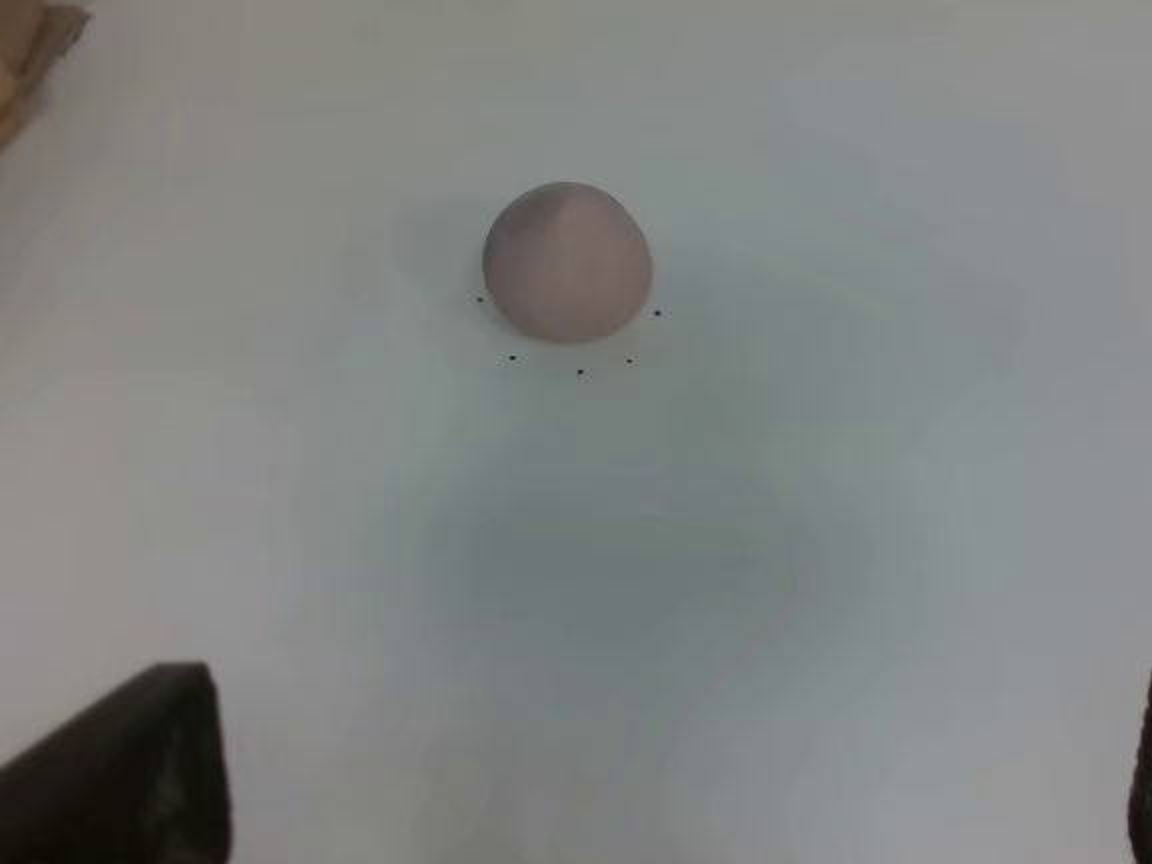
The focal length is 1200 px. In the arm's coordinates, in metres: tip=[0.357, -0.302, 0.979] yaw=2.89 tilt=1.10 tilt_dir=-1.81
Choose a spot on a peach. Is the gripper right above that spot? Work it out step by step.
Peach: at (569, 257)
Spot straight below the gripper: below the picture
Error right in the picture ≈ -0.033 m
Error up in the picture ≈ 0.298 m
Picture right, in the arm's axes = (cos(yaw), sin(yaw)) = (cos(2.89), sin(2.89)) = (-0.969, 0.249)
Picture up, in the arm's axes = (-sin(yaw), cos(yaw)) = (-0.249, -0.969)
Move = error right × picture right + error up × picture up = -0.033 × (-0.969, 0.249) + 0.298 × (-0.249, -0.969) = (-0.042, -0.297) m
Target = tip + move = (0.357, -0.302) + (-0.042, -0.297) = (0.315, -0.599) m
Length of the move = √((-0.042)² + (-0.297)²) = 0.300 m
Lined up (within 0.02 m)? 0.300 ≥ 0.02, so no
